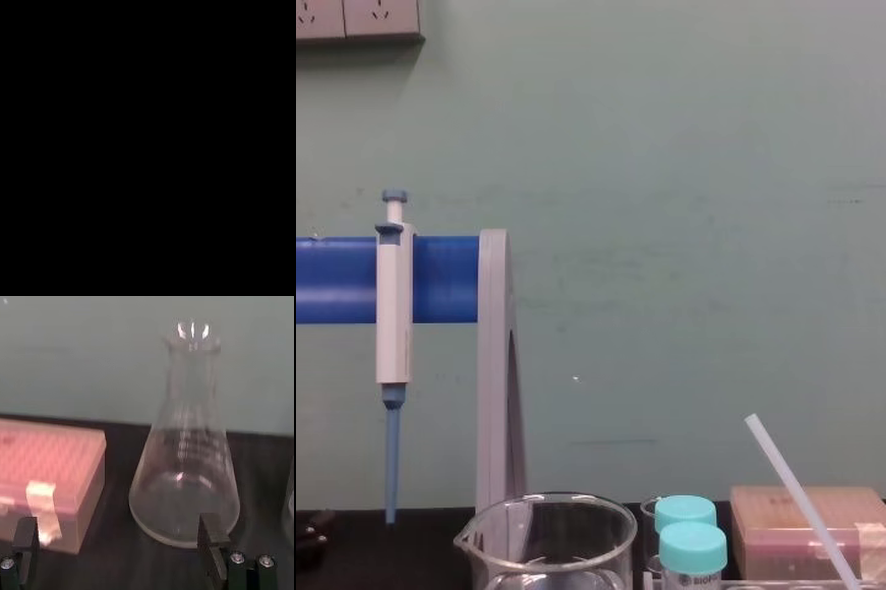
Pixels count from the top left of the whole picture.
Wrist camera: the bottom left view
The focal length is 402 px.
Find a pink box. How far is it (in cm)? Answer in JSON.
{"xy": [20, 475], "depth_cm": 29.0}
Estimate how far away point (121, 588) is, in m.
0.260
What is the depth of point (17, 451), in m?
0.316
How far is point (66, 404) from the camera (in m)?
0.762
